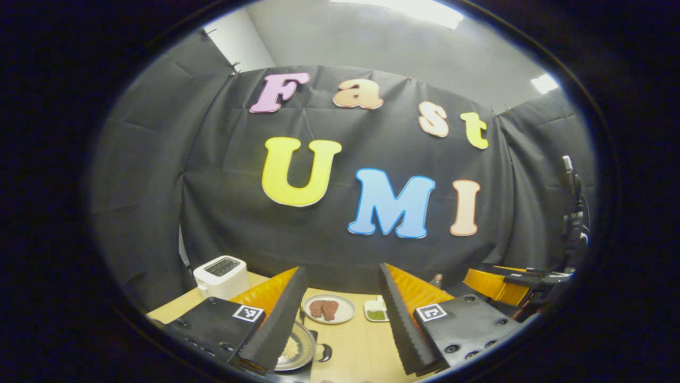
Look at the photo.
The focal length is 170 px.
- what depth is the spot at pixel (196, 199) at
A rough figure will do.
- 0.66 metres from the camera.
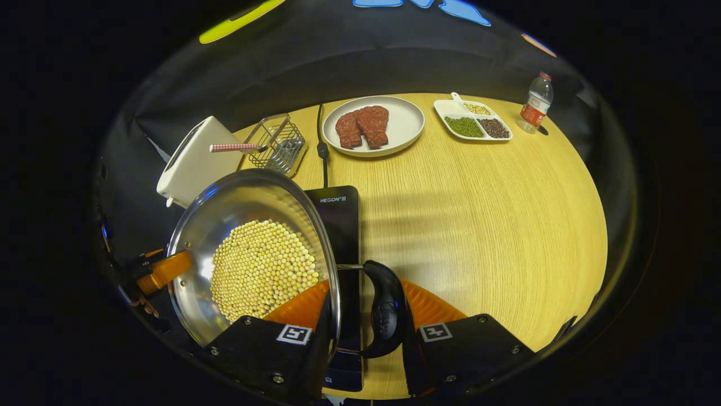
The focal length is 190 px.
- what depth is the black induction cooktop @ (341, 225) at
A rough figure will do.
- 0.21 metres from the camera.
